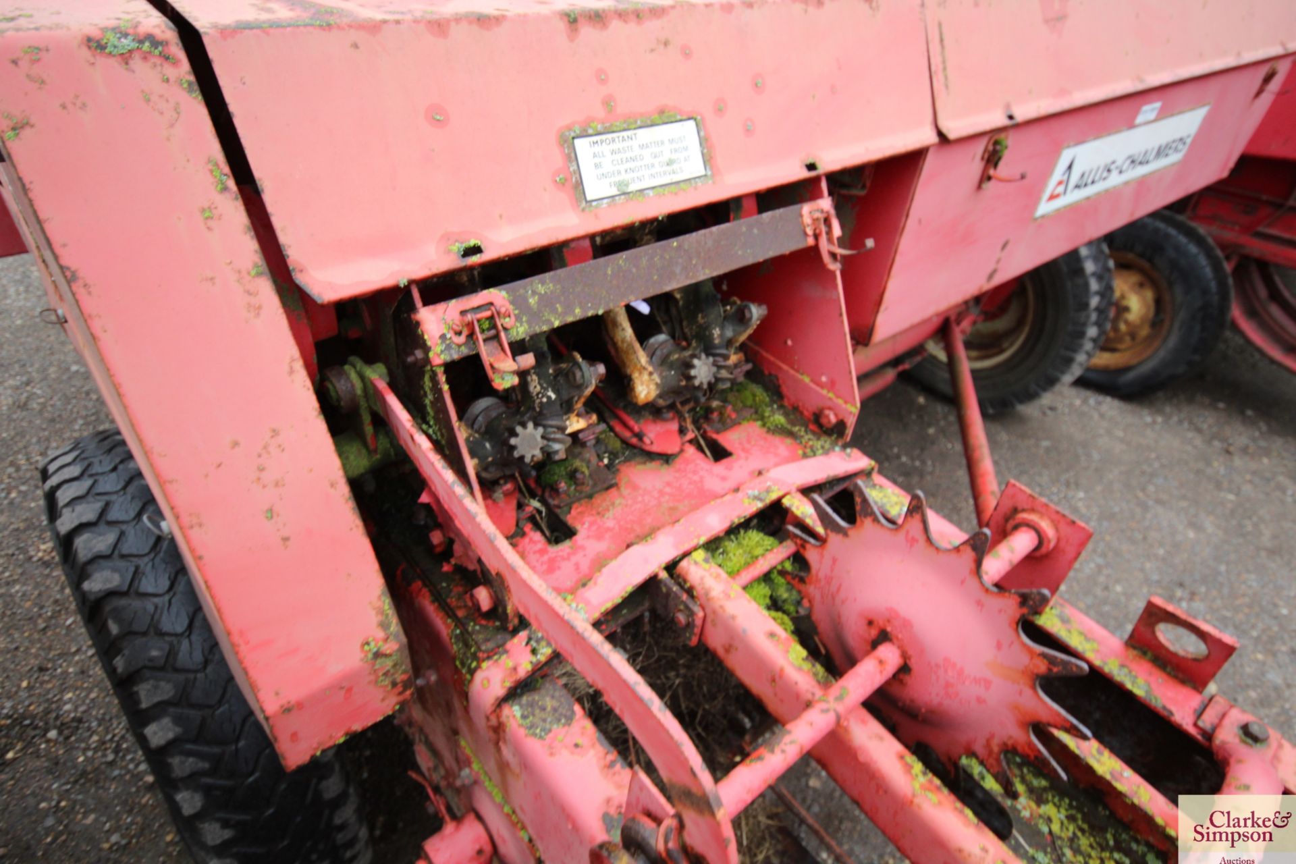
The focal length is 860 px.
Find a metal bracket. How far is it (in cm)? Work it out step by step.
Position in the image: (1049, 545)
Opposite edges: (1007, 483), (1062, 582)
Size in the image = √((1062 − 1007)² + (582 − 483)²) = 113 px
Physical size ≈ 12.8 cm
Distance = focal length × physical size / size in the image = 860 × 12.8 / 113 = 97.4 cm
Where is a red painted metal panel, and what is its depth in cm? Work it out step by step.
Position in the image: (1004, 215)
Opposite edges: (852, 320), (1287, 63)
Size in the image = √((1287 − 852)² + (320 − 63)²) = 505 px
Physical size ≈ 76.6 cm
Distance = focal length × physical size / size in the image = 860 × 76.6 / 505 = 130.4 cm
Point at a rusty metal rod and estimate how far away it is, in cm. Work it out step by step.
Position in the image: (971, 426)
Opposite edges: (950, 318), (989, 520)
Size in the image = √((989 − 950)² + (520 − 318)²) = 206 px
Physical size ≈ 34.9 cm
Distance = focal length × physical size / size in the image = 860 × 34.9 / 206 = 145.7 cm
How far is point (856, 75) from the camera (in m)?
1.012
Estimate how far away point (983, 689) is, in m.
0.850
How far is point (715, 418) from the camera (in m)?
1.226
